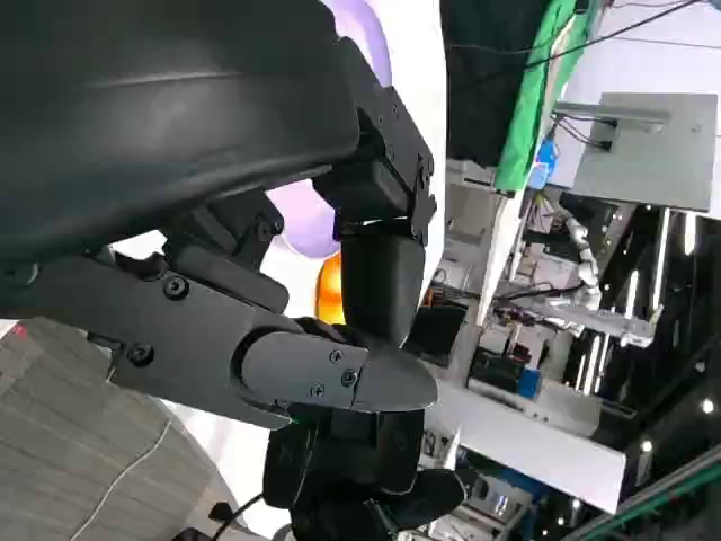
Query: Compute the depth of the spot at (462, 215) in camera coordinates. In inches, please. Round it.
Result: Estimated at 145 inches.
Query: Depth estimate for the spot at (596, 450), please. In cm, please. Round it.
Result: It's about 263 centimeters away.
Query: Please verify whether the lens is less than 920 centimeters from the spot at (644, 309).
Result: yes
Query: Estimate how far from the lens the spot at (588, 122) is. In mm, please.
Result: It's about 1591 millimeters away.
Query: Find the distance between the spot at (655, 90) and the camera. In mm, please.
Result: 2032 millimeters.
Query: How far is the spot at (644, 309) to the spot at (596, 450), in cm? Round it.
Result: Around 202 centimeters, point to point.
